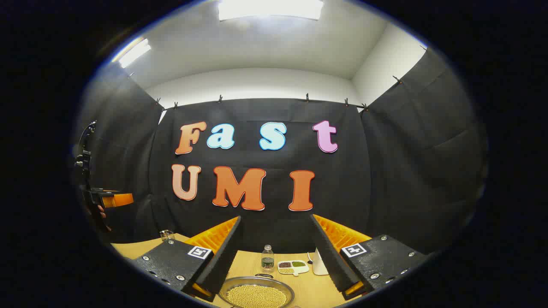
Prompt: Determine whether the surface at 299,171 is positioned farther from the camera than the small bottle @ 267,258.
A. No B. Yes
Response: B.

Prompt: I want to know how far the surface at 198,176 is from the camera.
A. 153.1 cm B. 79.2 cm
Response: B.

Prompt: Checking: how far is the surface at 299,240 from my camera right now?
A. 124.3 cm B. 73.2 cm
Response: B.

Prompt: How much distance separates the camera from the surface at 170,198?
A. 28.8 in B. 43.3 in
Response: A.

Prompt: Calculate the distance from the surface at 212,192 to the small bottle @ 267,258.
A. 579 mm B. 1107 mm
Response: A.

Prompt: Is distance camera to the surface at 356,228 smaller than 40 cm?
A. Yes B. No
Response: B.

